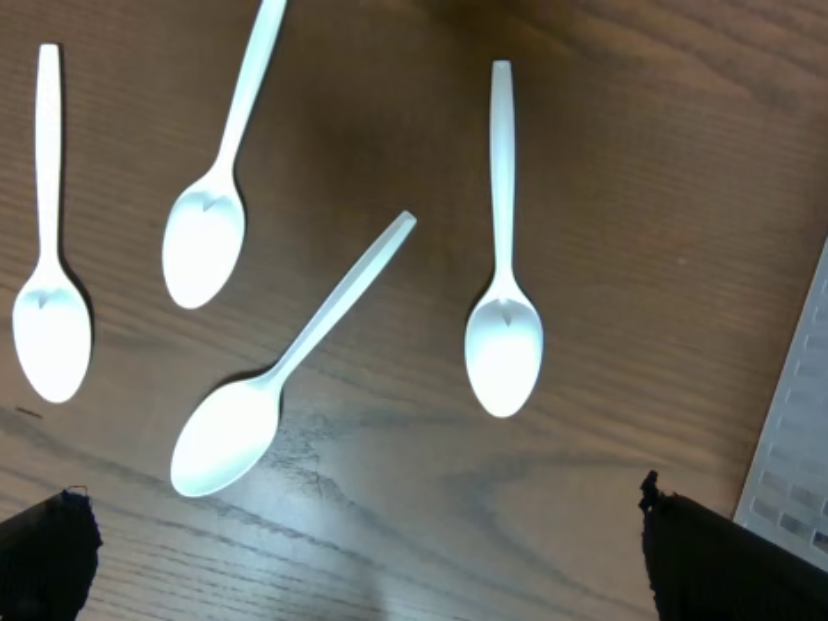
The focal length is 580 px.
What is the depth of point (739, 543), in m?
0.074
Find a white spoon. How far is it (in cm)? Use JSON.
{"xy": [48, 312], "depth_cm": 27.5}
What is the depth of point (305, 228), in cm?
27.8
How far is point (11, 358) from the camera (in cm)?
28.0
